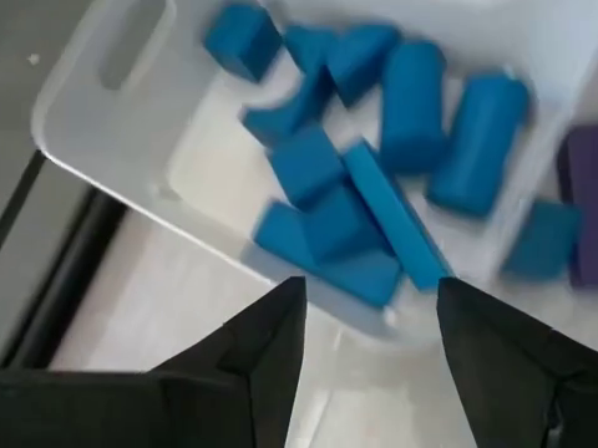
Which one's further back, the surface at (576,126) or the surface at (181,50)?
a. the surface at (181,50) b. the surface at (576,126)
a
checking depth order, the surface at (572,39) or the surface at (231,126) nearer the camera?
a. the surface at (572,39) b. the surface at (231,126)
a
Looking at this photo, what's the depth of the surface at (229,95)?
a. 252 millimetres b. 141 millimetres c. 44 millimetres d. 78 millimetres
a
I want to know how far the surface at (75,197) is from the camera.
a. 262 millimetres b. 397 millimetres
a
Less than 110 millimetres between the lens and the surface at (258,105)?
a. No b. Yes
a
What is the Euclidean distance between the surface at (258,105) and the surface at (181,50)?
a. 23 millimetres b. 34 millimetres c. 51 millimetres
c
